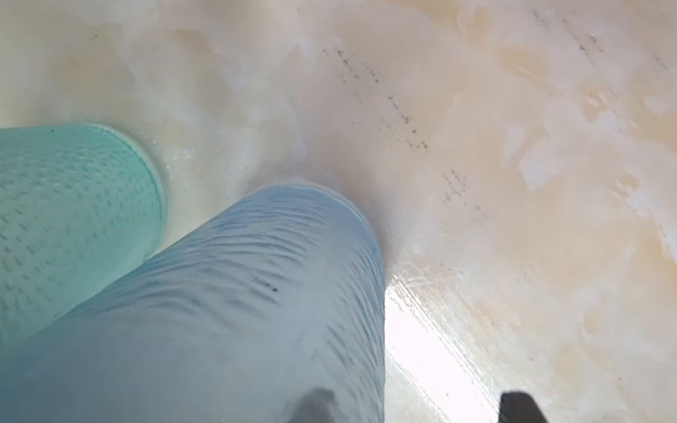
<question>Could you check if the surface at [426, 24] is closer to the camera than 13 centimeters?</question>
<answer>No.</answer>
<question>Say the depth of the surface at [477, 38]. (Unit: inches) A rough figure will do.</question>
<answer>7</answer>
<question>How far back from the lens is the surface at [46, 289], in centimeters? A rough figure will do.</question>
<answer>14</answer>
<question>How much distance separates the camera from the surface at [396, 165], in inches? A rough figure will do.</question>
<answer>7</answer>
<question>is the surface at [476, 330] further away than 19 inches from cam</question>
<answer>No.</answer>
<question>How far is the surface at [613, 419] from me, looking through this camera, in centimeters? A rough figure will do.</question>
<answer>20</answer>
